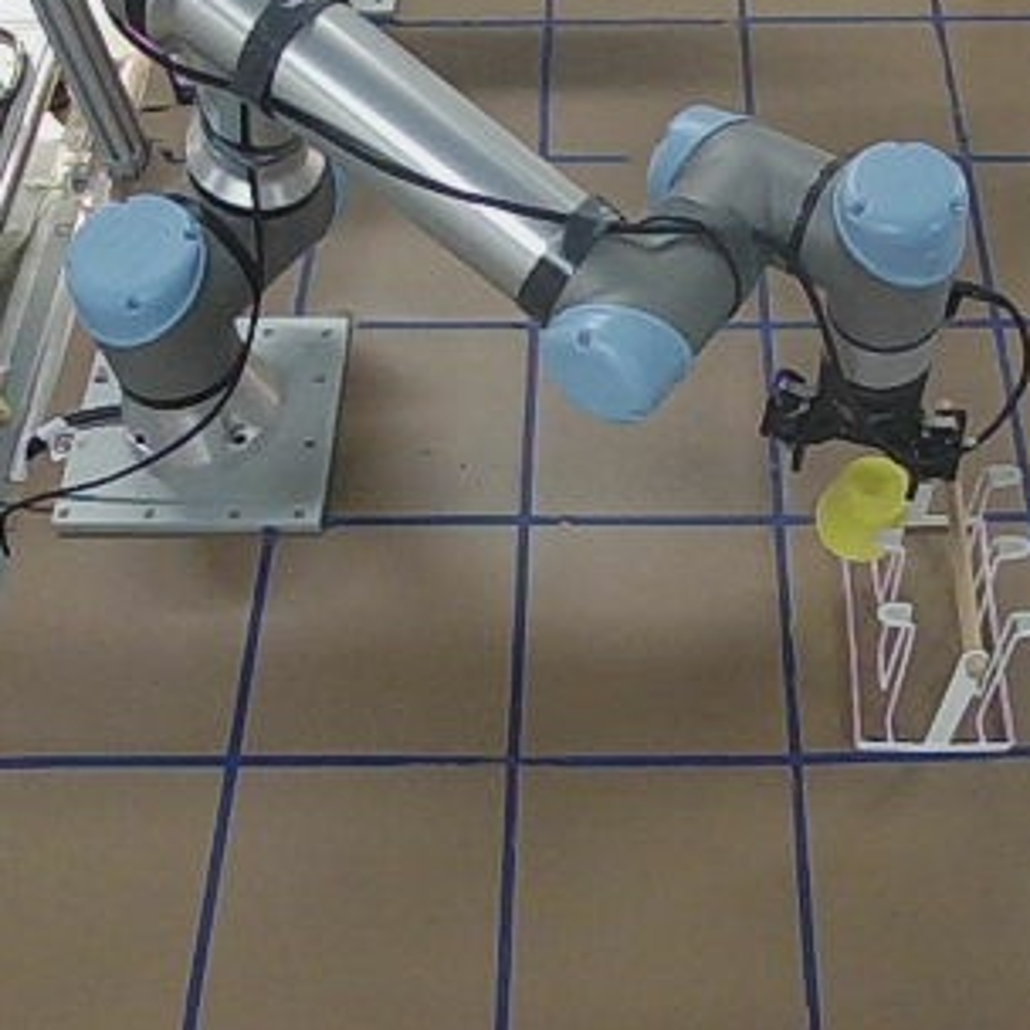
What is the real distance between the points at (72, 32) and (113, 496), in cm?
48.0
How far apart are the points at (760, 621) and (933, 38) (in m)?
0.84
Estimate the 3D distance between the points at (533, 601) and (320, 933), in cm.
33.8
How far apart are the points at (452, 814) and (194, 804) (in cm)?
21.6
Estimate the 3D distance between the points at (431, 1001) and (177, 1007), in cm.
19.5
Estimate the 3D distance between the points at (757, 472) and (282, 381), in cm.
47.2
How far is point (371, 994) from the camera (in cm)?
97.1
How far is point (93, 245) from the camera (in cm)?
103.3
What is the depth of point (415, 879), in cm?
101.1
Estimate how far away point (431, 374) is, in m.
1.27
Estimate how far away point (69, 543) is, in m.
1.17
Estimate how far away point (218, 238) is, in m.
1.06
